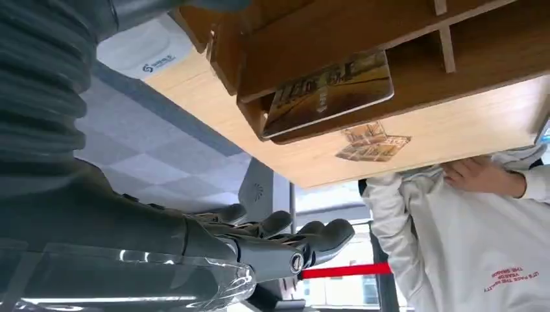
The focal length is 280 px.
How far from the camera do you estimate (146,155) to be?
83.05 inches

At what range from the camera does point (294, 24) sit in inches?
6.14

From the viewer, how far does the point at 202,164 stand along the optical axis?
7.419ft

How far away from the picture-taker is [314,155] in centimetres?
48.3

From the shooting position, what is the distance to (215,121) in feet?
1.269

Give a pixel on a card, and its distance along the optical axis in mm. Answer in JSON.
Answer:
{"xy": [327, 91], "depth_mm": 119}

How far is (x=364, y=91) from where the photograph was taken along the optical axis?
105 mm

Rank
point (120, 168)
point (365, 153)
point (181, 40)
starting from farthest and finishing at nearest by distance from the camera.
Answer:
1. point (120, 168)
2. point (365, 153)
3. point (181, 40)

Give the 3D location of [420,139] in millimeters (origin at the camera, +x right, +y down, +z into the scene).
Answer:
(228, -29, 439)

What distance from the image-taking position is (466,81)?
0.396 ft

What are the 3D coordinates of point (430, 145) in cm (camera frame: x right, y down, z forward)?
(25.4, -2.0, 45.8)

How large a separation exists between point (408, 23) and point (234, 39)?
92 mm

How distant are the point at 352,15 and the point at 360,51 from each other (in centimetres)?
2.6

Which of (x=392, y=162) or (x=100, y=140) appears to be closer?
(x=392, y=162)

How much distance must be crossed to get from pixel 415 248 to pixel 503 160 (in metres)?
0.324

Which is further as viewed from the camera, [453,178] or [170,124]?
[170,124]

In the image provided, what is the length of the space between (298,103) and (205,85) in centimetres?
22.5

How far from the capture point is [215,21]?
15.1 cm
